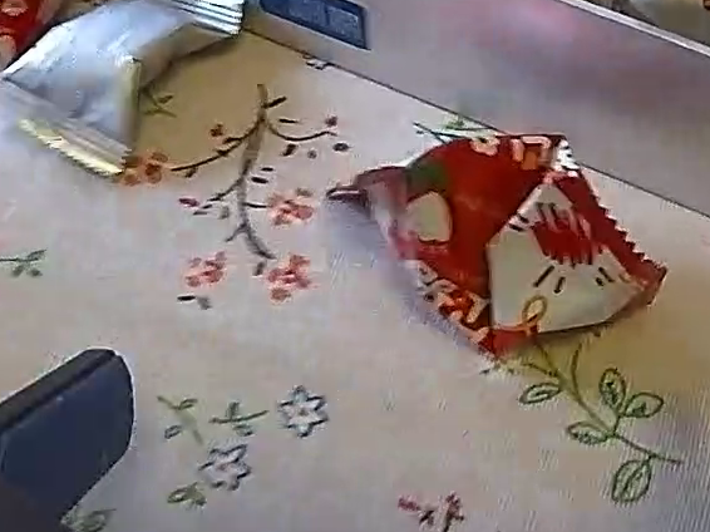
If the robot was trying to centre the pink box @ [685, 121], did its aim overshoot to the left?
yes
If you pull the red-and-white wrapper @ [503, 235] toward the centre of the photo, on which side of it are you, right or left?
left
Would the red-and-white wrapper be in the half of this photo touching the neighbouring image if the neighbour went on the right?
yes
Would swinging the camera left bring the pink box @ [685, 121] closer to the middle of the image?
no
